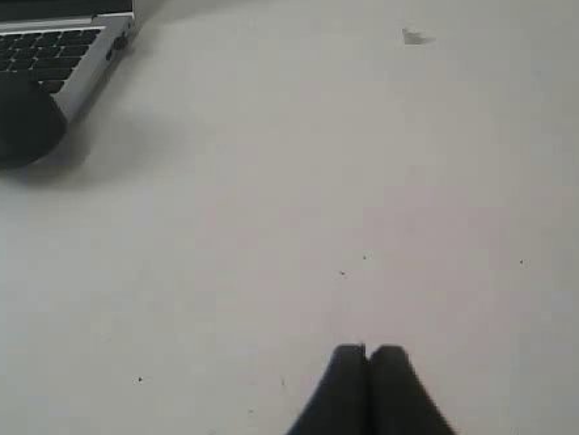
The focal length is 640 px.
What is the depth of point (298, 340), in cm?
28.9
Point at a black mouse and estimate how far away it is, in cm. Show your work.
Pixel: (5, 123)
Edge pixels: (5, 80), (5, 168)
Span in the image = 168 - 80 = 88 px
Physical span ≈ 4.9 cm
Distance = focal length × physical span / span in the image = 640 × 4.9 / 88 = 35.6 cm
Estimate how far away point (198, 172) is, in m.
0.395
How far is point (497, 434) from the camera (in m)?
0.248
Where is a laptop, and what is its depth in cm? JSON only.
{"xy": [38, 5], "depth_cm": 53.4}
